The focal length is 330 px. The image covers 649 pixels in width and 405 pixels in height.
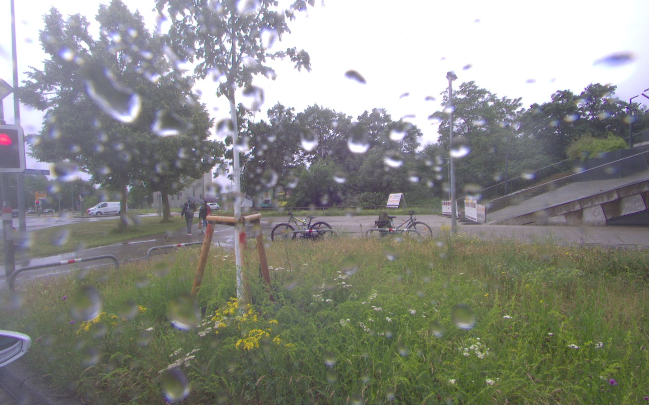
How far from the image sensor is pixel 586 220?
43.1 ft

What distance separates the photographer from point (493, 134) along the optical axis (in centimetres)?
4105

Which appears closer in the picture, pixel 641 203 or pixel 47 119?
pixel 641 203

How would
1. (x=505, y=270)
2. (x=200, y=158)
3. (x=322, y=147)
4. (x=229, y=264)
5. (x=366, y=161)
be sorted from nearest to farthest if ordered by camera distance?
(x=505, y=270)
(x=229, y=264)
(x=200, y=158)
(x=366, y=161)
(x=322, y=147)

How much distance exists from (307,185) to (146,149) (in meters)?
27.6

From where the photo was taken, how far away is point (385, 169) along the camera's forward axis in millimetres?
41257

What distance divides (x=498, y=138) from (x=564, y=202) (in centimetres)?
2692

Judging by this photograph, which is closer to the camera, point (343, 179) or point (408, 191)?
point (408, 191)

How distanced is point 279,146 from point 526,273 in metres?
51.1

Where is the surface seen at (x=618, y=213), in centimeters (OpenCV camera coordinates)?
(1115, 18, 1260)

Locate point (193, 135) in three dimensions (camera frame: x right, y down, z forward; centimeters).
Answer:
(-991, -529, 2503)

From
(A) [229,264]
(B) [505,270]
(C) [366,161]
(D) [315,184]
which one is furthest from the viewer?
(C) [366,161]

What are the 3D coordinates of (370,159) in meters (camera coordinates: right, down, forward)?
(5.97, -6.26, 43.43)

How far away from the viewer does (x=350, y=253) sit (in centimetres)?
715

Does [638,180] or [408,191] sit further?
[408,191]

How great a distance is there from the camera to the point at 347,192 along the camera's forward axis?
4342 cm

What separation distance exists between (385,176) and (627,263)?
3613 centimetres

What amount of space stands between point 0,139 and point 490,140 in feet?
136

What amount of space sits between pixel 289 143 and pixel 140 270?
44639 millimetres

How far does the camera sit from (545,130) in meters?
36.8

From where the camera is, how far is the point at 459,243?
22.8 ft

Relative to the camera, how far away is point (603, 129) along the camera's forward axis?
3690 cm

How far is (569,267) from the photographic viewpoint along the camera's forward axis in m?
4.46
